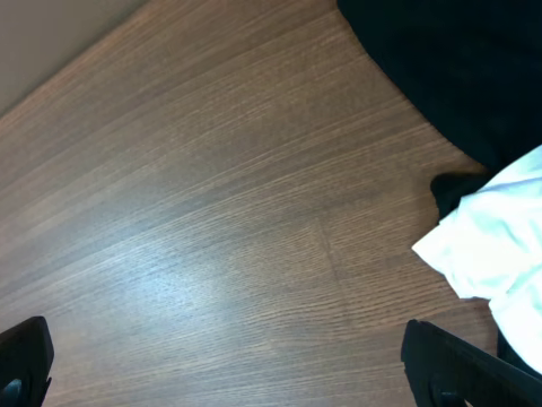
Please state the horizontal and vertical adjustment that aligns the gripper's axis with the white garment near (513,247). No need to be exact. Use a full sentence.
The in-plane displacement from the gripper axis to the white garment near (513,247) amounts to 18 centimeters right and 5 centimeters down.
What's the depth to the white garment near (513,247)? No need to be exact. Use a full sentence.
The white garment near (513,247) sits 24 centimeters from the camera.
